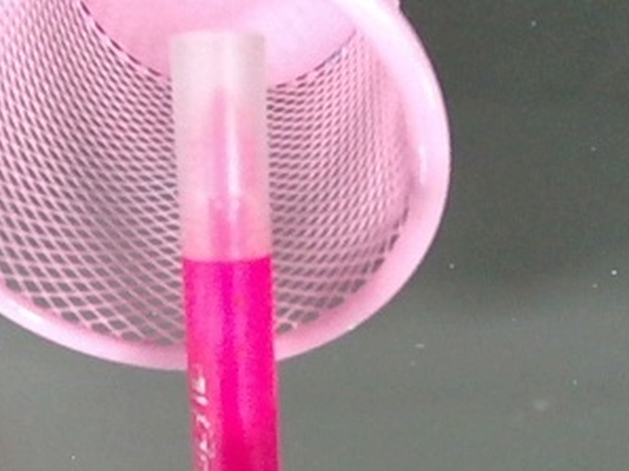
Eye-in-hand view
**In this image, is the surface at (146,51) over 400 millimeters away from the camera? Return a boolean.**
false

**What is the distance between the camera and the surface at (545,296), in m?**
0.278 meters from the camera.

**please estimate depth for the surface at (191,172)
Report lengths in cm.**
Approximately 13.0 centimeters.

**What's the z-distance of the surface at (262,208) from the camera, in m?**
It's about 0.132 meters away.

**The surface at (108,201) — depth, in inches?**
I'd estimate 7.0 inches.

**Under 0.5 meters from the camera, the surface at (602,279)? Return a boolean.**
true

